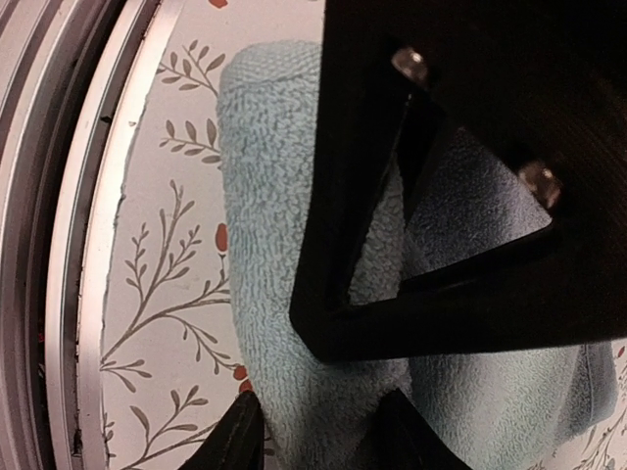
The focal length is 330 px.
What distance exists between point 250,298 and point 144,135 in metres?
0.06

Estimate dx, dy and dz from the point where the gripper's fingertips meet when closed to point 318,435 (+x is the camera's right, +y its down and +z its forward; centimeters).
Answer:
(0.0, 0.5, -1.0)

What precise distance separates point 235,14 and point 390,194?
90 mm

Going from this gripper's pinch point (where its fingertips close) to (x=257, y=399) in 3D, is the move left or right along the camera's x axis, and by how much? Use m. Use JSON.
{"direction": "left", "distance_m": 0.018}

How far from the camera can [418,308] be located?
0.05 m

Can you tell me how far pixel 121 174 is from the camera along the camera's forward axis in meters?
0.10

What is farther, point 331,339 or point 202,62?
point 202,62

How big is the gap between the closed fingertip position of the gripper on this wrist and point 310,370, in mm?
20

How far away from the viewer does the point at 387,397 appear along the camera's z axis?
83mm

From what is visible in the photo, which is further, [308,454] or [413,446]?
[308,454]

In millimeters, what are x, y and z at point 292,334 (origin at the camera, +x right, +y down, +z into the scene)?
(-6, 26, 82)

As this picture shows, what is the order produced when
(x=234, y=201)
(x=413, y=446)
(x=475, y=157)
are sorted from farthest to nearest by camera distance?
1. (x=475, y=157)
2. (x=234, y=201)
3. (x=413, y=446)

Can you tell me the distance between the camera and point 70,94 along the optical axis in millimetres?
105

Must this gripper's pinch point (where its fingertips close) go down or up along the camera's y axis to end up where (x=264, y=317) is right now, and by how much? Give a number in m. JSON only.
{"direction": "up", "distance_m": 0.030}

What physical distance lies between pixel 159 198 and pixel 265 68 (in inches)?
2.12

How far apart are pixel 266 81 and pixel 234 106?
0.01 metres

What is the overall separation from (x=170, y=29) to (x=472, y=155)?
0.12m

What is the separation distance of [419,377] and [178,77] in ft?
0.42

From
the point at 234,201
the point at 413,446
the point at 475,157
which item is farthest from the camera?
the point at 475,157

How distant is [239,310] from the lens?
0.09m

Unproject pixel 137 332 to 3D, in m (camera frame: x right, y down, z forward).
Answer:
(-0.059, 0.033, 0.097)

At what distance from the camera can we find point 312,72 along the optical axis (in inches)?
2.79

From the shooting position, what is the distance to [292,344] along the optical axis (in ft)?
0.27

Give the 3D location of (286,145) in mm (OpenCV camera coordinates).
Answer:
(-6, -20, 74)

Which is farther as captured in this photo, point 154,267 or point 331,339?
point 154,267

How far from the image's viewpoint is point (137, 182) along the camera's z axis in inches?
3.80

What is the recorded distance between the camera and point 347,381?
82mm
